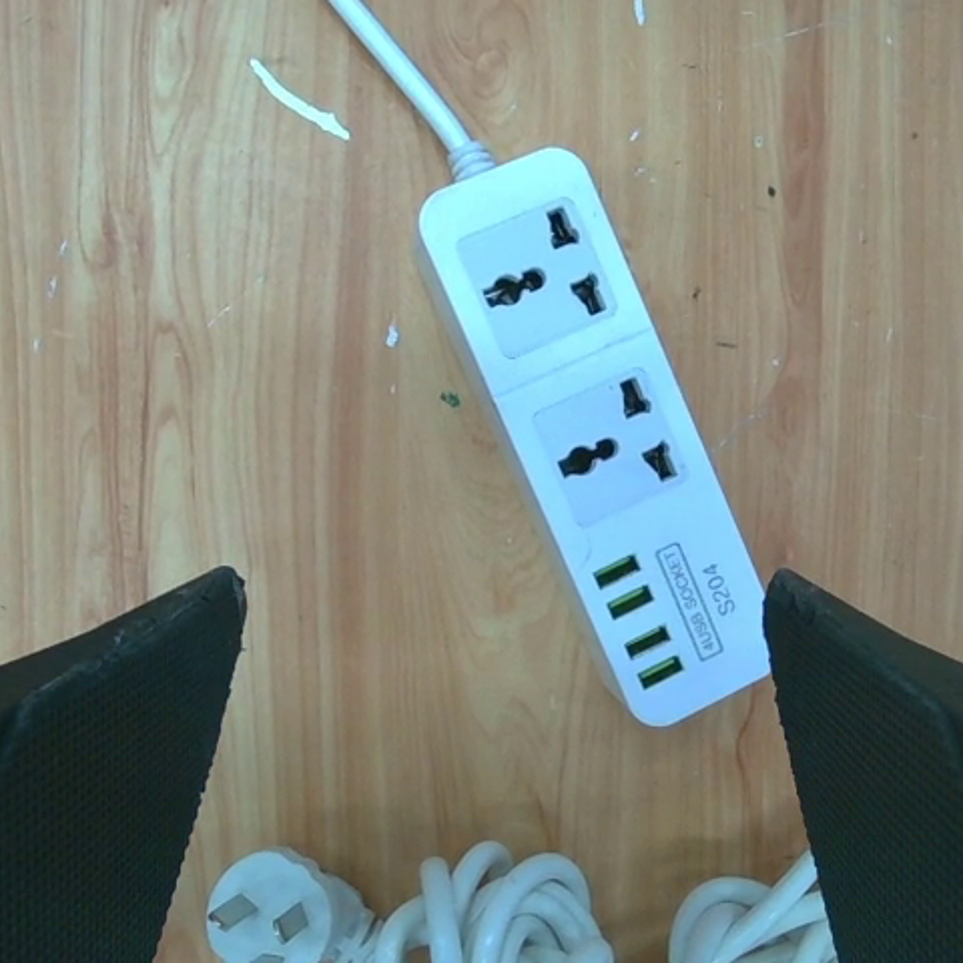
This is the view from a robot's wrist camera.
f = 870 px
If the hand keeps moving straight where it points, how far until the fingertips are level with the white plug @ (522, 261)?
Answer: Approx. 10.9 cm.
